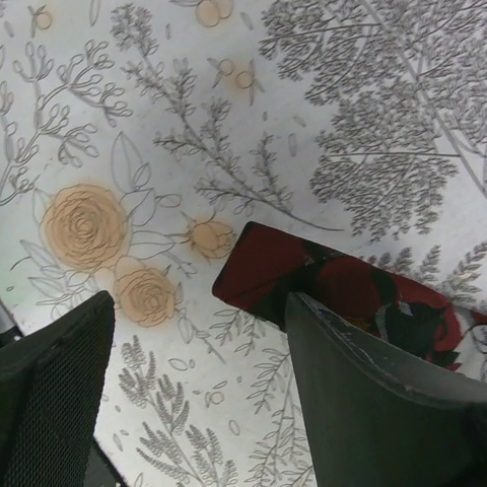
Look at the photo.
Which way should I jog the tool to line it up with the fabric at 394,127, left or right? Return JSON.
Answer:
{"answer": "right"}
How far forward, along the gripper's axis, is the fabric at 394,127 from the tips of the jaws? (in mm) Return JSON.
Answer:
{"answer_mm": 69}
